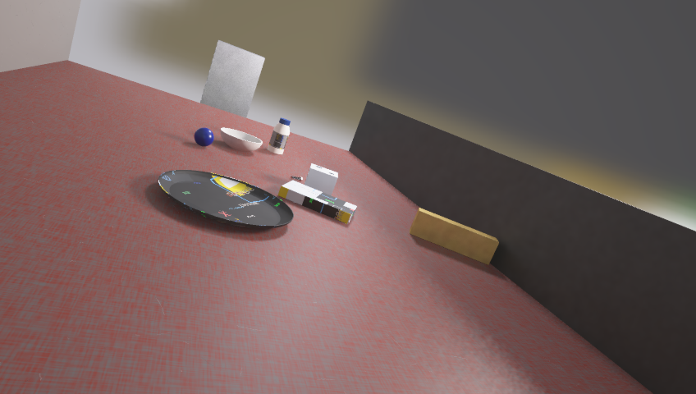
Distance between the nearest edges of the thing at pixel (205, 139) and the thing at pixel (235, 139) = 5.6 cm
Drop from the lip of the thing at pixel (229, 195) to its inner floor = 1.2 cm
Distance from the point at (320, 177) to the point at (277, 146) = 33.3 cm
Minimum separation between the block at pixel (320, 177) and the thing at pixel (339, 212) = 2.8 cm
